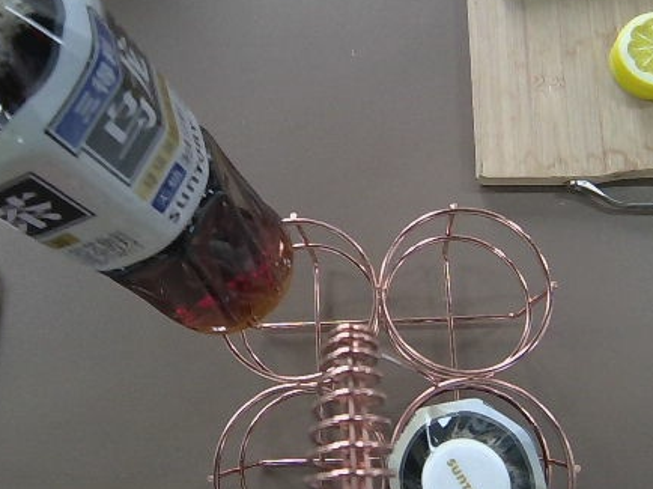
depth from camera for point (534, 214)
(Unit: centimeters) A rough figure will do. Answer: 50 cm
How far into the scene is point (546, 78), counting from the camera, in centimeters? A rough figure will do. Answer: 51 cm
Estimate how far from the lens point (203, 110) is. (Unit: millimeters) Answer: 534 mm
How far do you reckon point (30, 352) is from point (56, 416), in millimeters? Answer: 49 mm
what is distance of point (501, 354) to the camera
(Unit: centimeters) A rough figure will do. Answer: 47 cm
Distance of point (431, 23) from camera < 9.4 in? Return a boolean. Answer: false
